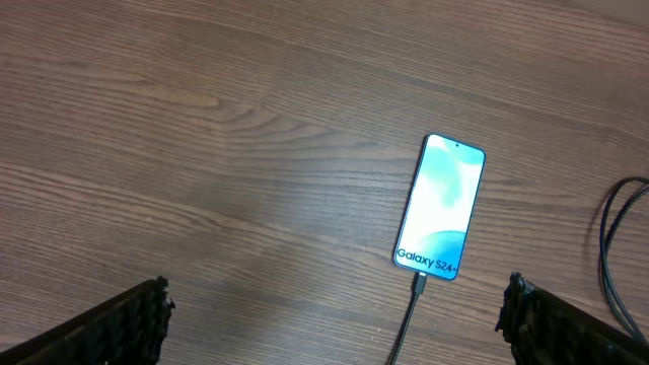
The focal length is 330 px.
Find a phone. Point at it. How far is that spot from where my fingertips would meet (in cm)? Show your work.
Where the fingertips would meet: pixel (322, 299), depth ~ 9.5 cm
Phone: pixel (429, 248), depth ~ 36.7 cm
Forward = object depth - fingertip depth = 36.7 - 9.5 = 27.2 cm
Right of the fingertips ~ 11.7 cm
Down from the fingertips ~ 4.0 cm
Distance = sqrt(forward**2 + right**2 + down**2) = sqrt(27.2**2 + 11.7**2 + 4.0**2) = 29.9 cm
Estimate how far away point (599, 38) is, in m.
0.44
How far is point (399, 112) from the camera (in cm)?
39.2
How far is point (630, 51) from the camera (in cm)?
44.1
